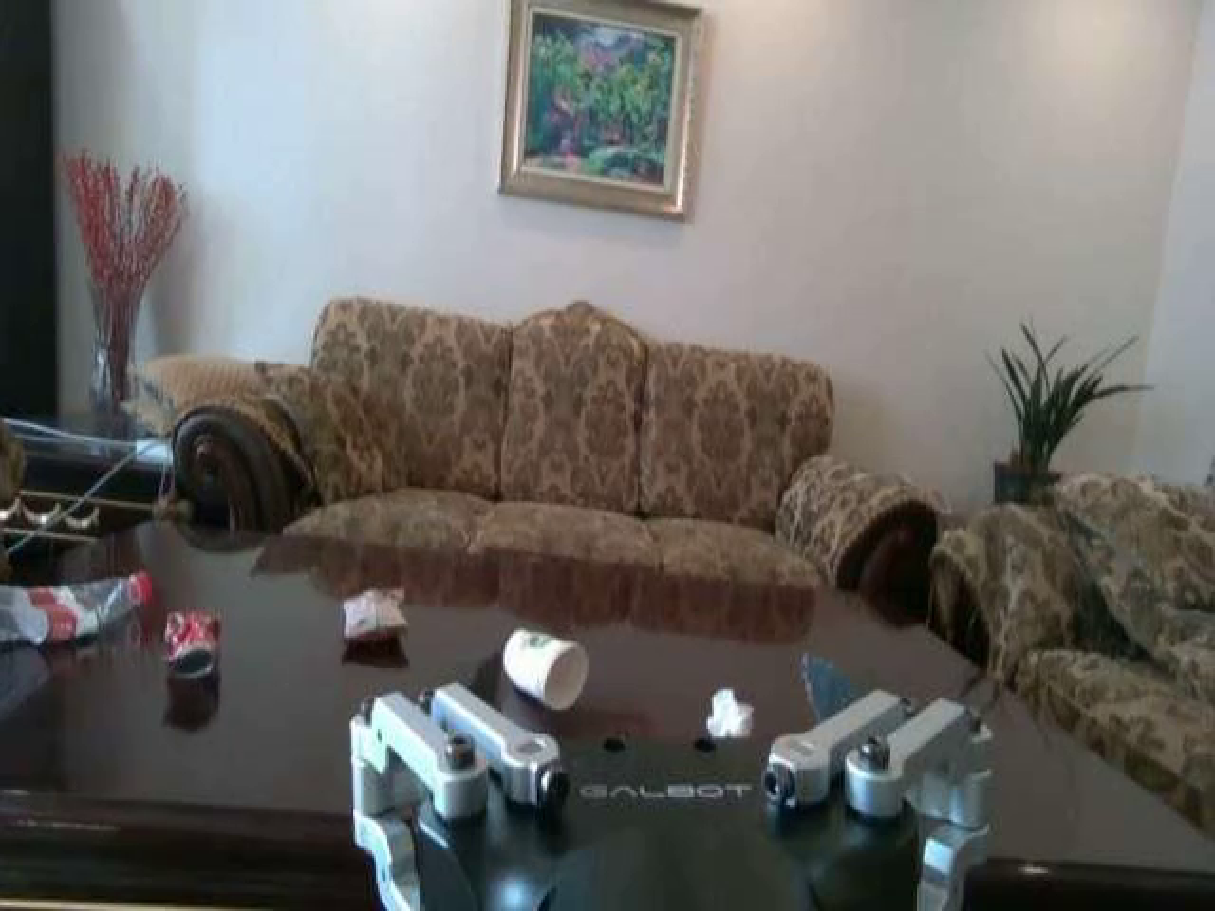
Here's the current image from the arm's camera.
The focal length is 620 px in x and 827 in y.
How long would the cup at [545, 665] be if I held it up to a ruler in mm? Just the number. 121
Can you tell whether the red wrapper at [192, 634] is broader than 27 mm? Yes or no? yes
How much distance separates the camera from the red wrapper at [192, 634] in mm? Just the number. 753
